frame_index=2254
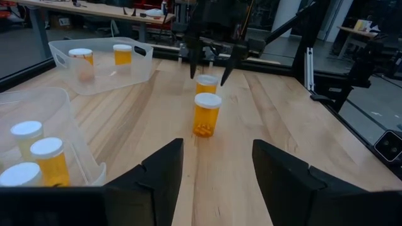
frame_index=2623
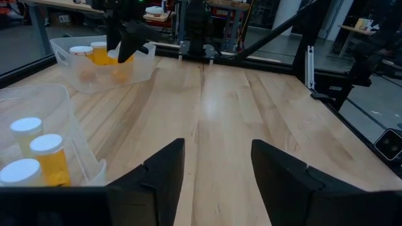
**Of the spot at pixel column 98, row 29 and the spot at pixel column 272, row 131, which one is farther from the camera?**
spot at pixel column 98, row 29

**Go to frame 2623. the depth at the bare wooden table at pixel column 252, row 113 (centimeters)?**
45

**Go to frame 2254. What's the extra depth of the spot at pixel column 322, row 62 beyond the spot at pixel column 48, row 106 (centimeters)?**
312

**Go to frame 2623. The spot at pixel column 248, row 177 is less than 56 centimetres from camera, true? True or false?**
True.

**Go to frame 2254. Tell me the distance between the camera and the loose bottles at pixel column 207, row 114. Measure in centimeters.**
33

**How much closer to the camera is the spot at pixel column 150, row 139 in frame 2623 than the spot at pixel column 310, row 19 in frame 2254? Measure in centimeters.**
31

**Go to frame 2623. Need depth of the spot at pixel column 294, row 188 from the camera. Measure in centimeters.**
7

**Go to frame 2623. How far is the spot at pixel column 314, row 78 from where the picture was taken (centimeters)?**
65

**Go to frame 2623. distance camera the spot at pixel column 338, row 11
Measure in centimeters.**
408

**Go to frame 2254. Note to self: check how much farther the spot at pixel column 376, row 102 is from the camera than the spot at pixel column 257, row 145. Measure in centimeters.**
271

